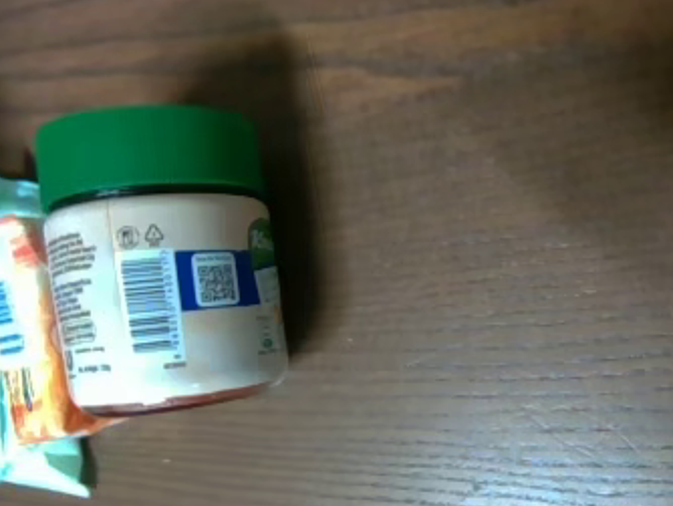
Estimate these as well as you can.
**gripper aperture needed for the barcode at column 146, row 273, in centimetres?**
1.3

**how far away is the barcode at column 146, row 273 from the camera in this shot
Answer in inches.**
7.0

